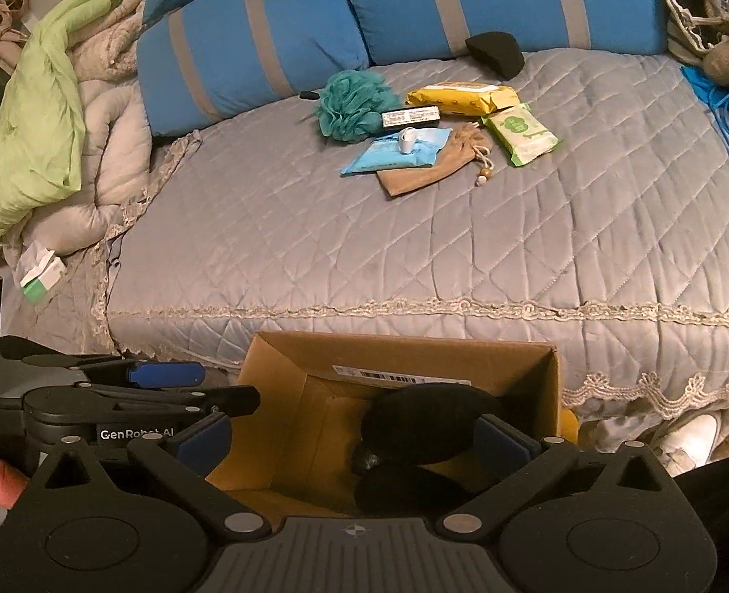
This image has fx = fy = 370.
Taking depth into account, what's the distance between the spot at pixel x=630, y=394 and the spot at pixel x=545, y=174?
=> 23.0 cm.
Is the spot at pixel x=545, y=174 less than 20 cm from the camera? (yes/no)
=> No.
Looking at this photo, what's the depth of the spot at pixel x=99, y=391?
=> 14.6 cm.
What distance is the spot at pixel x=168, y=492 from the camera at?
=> 6.0 cm.
